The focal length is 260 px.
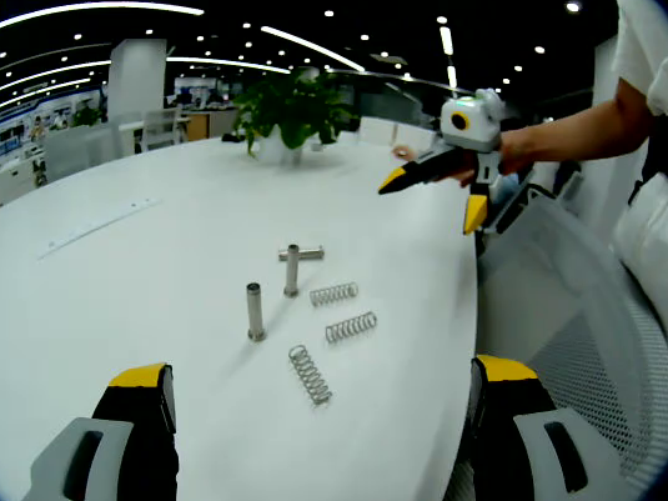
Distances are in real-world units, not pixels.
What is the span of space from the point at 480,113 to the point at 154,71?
615.1cm

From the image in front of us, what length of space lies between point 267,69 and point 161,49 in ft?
8.744

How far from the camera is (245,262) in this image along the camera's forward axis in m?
0.326

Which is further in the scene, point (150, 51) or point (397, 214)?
point (150, 51)

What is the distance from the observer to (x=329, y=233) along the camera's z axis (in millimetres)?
427

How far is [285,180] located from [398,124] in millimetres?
1198

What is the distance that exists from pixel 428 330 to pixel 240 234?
0.295 meters

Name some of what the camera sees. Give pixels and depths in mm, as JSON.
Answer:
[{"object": "pins", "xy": [255, 311], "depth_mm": 208}]

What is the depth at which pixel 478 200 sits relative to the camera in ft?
0.827

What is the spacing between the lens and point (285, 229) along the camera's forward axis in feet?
1.368

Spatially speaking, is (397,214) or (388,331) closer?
(388,331)

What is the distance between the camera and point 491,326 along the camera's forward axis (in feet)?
0.983

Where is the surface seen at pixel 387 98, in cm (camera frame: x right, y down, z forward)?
(124.0, -337.3, 512.6)

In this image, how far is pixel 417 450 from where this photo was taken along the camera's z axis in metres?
0.150

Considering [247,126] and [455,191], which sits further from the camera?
[455,191]

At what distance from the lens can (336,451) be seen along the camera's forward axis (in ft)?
0.485

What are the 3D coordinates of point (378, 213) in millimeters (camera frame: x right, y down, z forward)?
(92, -76, 531)

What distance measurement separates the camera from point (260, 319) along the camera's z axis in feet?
0.710
